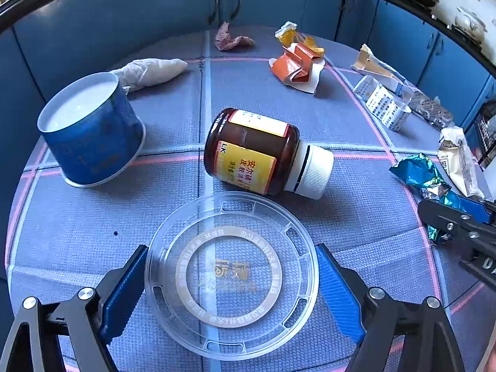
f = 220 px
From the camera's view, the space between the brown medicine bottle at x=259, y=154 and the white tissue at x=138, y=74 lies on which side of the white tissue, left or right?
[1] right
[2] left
[1]
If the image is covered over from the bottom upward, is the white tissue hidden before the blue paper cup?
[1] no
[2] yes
[1]
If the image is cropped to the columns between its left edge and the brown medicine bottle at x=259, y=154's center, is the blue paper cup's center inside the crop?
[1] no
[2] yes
[2]
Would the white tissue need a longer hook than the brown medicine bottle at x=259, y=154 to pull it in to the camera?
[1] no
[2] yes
[2]
